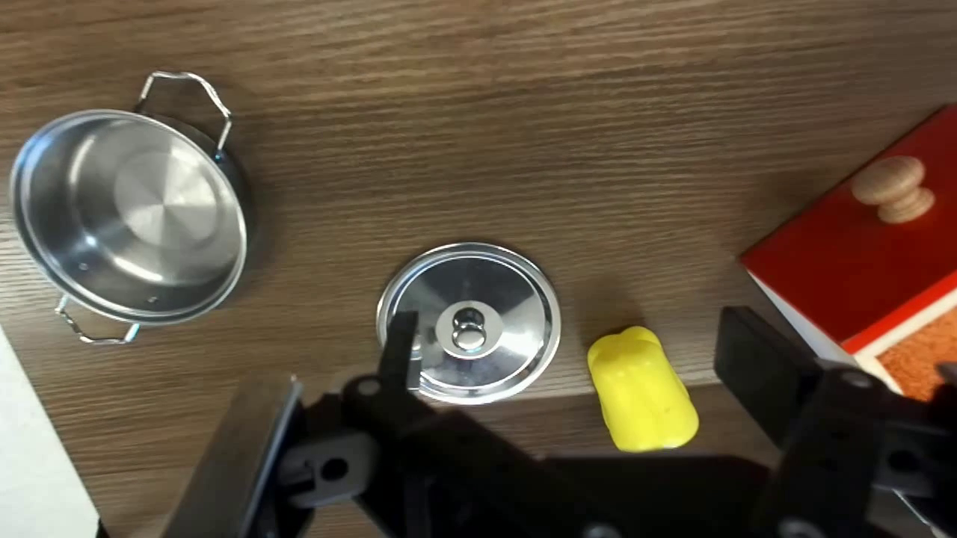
Is the metal pot at (131, 195) too wide relative to a 14cm gripper opening?
[a] No
[b] Yes
Answer: a
Compared with the metal pot at (131, 195), is the metal lid on the right or the left in the picture?
[a] right
[b] left
Answer: a
Tell me whether the metal pot at (131, 195) needs to go down or up in the image to reach the metal lid.
[a] down
[b] up
Answer: a
